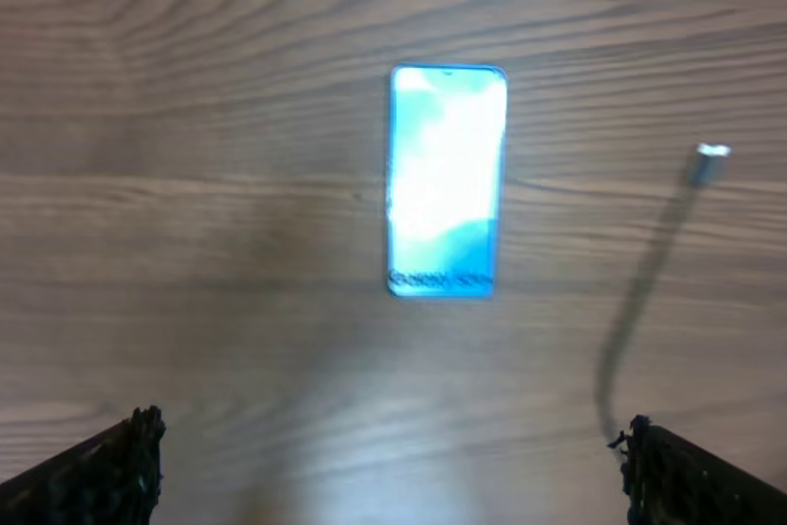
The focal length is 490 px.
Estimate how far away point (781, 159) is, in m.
0.352
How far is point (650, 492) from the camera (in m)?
0.090
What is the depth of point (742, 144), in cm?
34.9
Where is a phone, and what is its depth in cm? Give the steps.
Location: (448, 98)
Endpoints: (441, 296), (448, 65)
Apparent size = √((448 − 441)² + (296 − 65)²) = 231 px
Real size ≈ 15.6 cm
Depth = focal length × real size / apparent size = 490 × 15.6 / 231 = 33.1 cm
